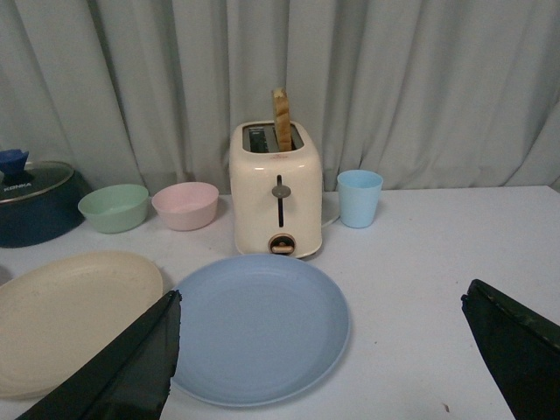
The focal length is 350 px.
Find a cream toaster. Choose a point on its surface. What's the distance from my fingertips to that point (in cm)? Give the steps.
Where the fingertips would meet: pixel (307, 292), depth ≈ 10.0 cm
Cream toaster: pixel (276, 185), depth ≈ 45.4 cm
Ahead = object depth − fingertip depth = 45.4 − 10.0 = 35.4 cm
Right of the fingertips ≈ -1.3 cm
Down from the fingertips ≈ -5.9 cm
Total distance = √(ahead² + right² + down²) = √(35.4² + (-1.3)² + (-5.9)²) = 35.9 cm
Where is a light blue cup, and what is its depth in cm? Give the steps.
Pixel: (353, 210)
Edges: (360, 170), (360, 227)
Span in pixels = 227 − 170 = 57 px
Actual span ≈ 10.4 cm
Depth = focal length × actual span ÷ span in pixels = 350 × 10.4 ÷ 57 = 63.9 cm
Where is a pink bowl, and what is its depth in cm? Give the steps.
Pixel: (187, 201)
Edges: (154, 206), (216, 206)
Span in pixels = 216 − 154 = 62 px
Actual span ≈ 11.3 cm
Depth = focal length × actual span ÷ span in pixels = 350 × 11.3 ÷ 62 = 63.8 cm
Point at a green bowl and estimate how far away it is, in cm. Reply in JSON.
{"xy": [109, 200], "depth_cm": 66.0}
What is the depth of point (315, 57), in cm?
55.9
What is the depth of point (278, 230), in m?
0.49
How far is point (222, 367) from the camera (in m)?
0.37
